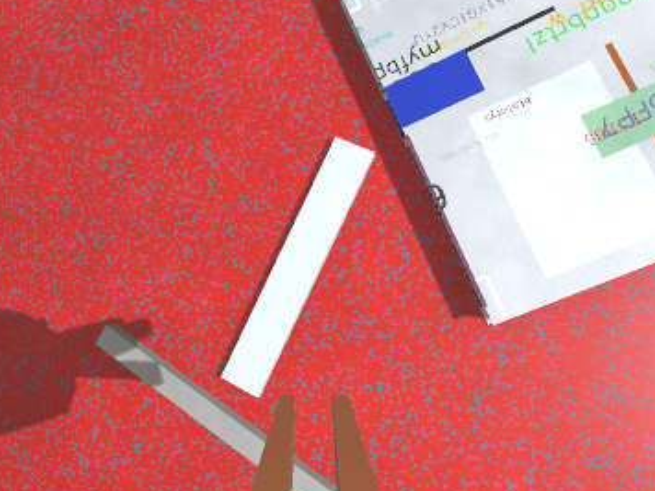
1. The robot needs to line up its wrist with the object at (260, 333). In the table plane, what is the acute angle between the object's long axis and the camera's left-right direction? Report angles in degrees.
64 deg.
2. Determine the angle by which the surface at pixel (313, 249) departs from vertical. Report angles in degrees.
89 deg.
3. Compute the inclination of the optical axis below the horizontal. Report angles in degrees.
77 deg.
